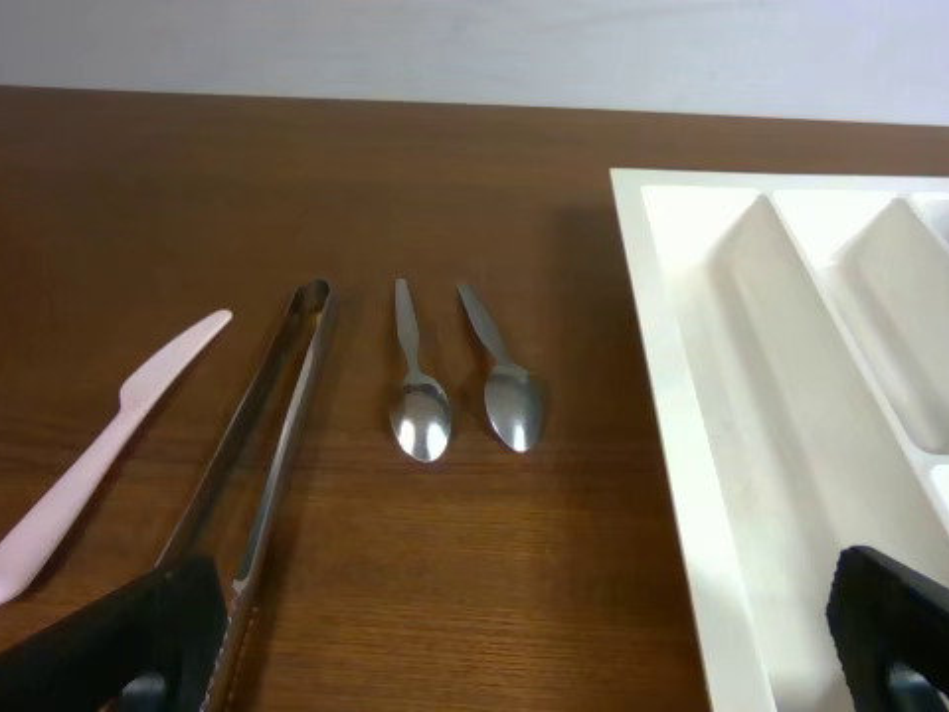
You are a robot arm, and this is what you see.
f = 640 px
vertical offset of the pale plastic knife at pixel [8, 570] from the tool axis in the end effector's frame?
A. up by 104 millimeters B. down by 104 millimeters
B
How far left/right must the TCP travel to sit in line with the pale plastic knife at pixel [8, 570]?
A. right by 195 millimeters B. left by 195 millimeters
B
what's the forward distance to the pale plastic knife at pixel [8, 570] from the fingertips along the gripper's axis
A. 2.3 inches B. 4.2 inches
B
